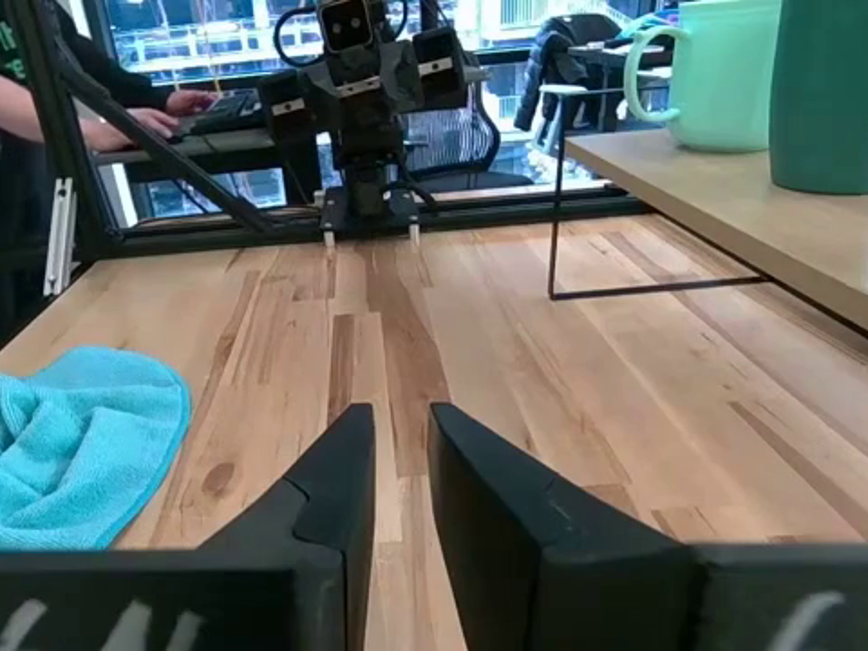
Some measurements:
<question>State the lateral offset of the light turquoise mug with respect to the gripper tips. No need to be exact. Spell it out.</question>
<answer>right: twenty-three centimetres</answer>
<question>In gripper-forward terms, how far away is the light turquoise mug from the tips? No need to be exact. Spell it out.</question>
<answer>thirty-two centimetres</answer>
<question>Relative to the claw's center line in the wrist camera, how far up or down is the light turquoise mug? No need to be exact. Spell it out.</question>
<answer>up: five centimetres</answer>
